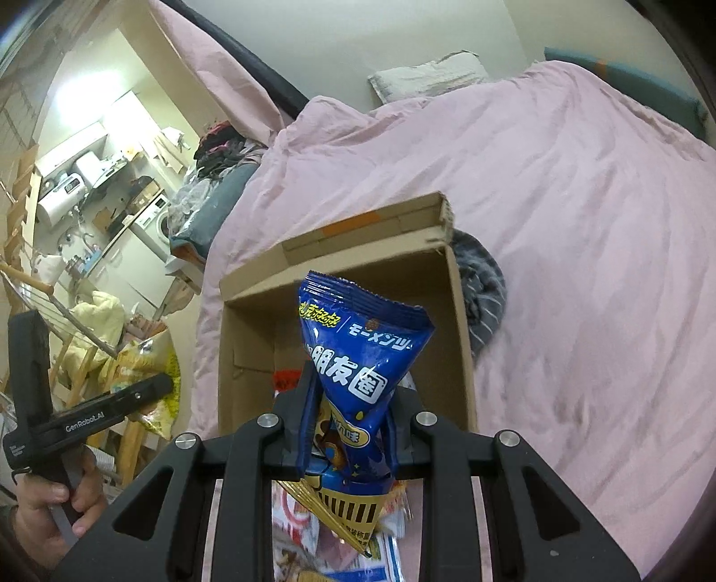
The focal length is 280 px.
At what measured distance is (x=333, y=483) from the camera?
0.091m

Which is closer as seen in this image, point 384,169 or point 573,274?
point 573,274

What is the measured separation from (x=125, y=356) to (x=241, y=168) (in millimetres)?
815

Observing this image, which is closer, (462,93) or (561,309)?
(561,309)

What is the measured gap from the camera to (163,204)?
236.9 cm

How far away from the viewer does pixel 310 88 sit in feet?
3.984

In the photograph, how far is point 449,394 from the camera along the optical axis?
0.268 m

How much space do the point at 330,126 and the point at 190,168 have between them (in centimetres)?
65.9

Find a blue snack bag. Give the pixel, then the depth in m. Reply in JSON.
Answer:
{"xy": [358, 363], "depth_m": 0.090}

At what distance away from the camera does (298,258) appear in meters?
0.477

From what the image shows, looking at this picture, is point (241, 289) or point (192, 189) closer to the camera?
point (241, 289)

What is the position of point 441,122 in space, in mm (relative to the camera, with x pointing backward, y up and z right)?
(-691, 541, 290)

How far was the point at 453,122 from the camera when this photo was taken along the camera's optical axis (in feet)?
2.168

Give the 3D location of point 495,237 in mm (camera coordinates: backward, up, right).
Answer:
(-370, 92, 226)

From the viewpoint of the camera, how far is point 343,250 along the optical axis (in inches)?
17.47

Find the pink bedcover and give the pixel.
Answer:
[581, 223]

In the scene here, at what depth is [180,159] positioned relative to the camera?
7.697 ft

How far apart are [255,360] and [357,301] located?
0.978ft

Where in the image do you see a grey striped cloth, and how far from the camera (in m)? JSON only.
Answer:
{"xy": [483, 291], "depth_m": 0.301}

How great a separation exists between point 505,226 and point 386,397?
1.298 ft
